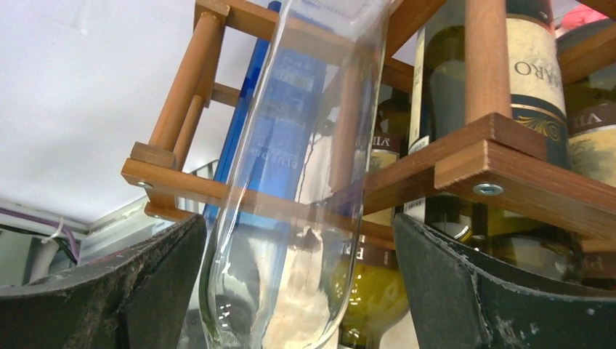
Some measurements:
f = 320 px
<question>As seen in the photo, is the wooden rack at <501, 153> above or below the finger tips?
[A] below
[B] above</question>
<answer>B</answer>
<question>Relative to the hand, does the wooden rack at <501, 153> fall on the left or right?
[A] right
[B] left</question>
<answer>A</answer>
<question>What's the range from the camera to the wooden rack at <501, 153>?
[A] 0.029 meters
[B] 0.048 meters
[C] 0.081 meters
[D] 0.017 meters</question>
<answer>C</answer>
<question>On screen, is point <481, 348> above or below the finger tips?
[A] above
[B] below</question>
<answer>B</answer>
